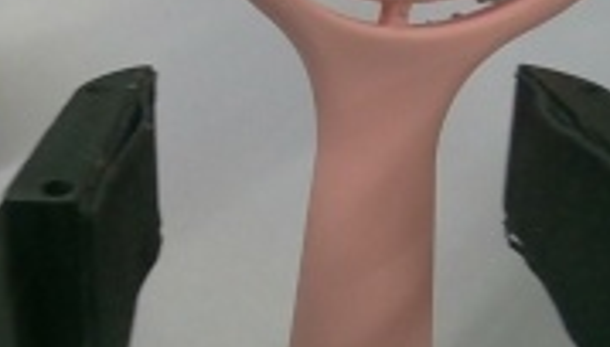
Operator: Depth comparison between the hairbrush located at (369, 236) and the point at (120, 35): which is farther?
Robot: the point at (120, 35)
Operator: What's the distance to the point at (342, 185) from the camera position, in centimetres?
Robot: 12.1 centimetres
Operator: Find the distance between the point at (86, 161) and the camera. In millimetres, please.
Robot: 78 millimetres
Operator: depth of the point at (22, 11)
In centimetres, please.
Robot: 31.4 centimetres
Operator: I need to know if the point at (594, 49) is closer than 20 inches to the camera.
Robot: yes
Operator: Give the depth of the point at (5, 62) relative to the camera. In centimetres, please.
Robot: 29.0 centimetres
